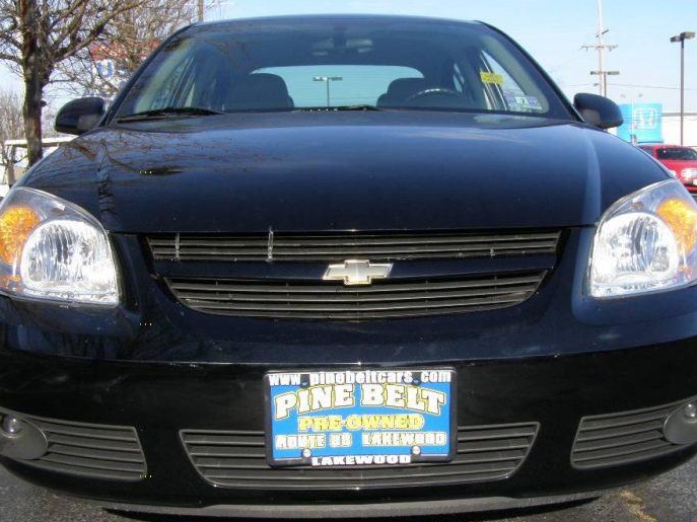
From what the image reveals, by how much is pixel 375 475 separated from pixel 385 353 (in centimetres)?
27

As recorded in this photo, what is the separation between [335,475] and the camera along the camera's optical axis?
1.75m

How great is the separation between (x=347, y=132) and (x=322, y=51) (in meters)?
1.01

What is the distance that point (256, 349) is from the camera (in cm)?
172

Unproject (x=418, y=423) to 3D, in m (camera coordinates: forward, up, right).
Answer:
(1.73, -0.34, 0.15)

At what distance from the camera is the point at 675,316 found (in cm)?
187

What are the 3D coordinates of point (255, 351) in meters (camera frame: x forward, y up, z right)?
(1.72, -0.19, -0.19)

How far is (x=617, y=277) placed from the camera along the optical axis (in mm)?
1919

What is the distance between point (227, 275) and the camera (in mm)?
1835

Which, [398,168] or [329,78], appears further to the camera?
[329,78]

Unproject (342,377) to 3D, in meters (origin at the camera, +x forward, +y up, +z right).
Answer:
(1.69, -0.24, -0.01)

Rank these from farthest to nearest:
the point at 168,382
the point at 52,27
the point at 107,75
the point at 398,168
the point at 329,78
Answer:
the point at 107,75, the point at 52,27, the point at 329,78, the point at 398,168, the point at 168,382

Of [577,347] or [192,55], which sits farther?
[192,55]

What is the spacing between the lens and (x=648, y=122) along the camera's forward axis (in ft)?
204

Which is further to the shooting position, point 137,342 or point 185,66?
point 185,66

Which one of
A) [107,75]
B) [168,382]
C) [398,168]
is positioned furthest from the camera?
[107,75]

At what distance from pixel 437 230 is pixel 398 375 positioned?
355 mm

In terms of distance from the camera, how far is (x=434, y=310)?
1811 millimetres

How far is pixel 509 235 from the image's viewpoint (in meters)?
1.90

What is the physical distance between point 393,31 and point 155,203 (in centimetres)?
183

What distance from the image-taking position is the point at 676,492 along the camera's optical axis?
8.48 ft

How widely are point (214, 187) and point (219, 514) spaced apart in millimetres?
752

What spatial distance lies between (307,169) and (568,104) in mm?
1372
